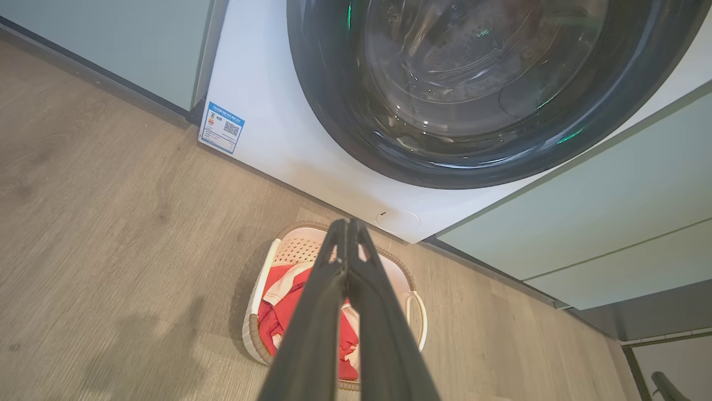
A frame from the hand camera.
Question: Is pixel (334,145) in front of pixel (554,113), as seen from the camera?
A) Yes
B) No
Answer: B) No

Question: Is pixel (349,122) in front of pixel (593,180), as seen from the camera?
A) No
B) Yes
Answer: B) Yes

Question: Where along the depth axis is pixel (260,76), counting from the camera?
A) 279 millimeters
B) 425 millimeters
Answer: B) 425 millimeters

